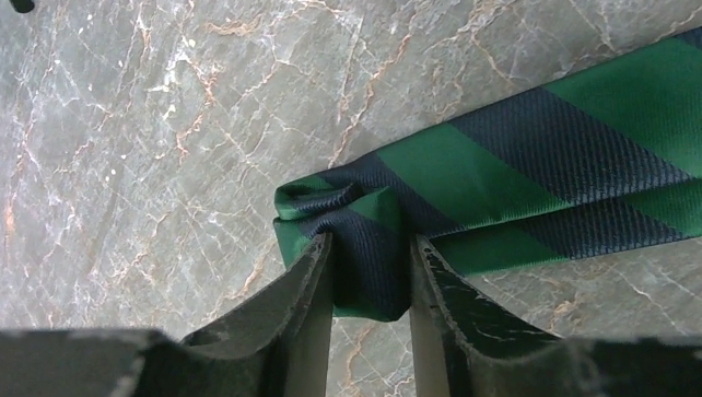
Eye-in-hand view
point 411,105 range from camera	14.9 cm.
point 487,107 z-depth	13.0 cm.
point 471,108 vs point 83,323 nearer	Point 471,108.
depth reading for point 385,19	14.9 cm.
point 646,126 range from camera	10.4 cm.
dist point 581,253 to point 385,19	9.2 cm.
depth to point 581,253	12.3 cm.
